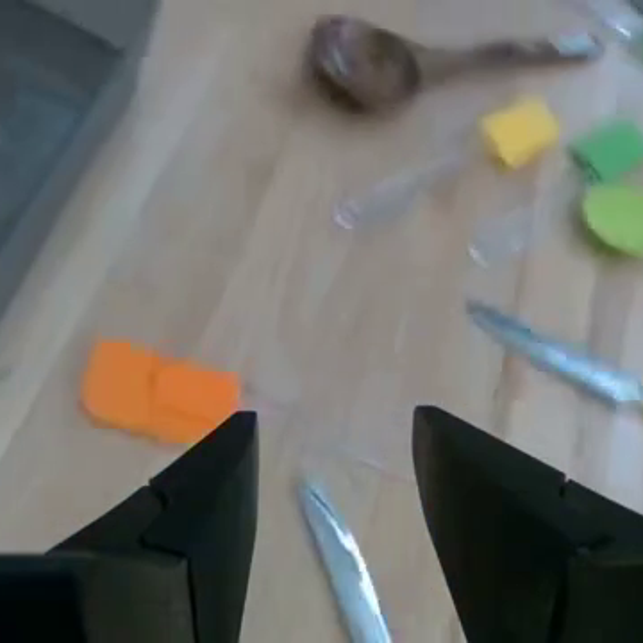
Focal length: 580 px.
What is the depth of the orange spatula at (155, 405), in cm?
21.9
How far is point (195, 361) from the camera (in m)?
0.232
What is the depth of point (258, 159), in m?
0.272
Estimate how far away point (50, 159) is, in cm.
23.9
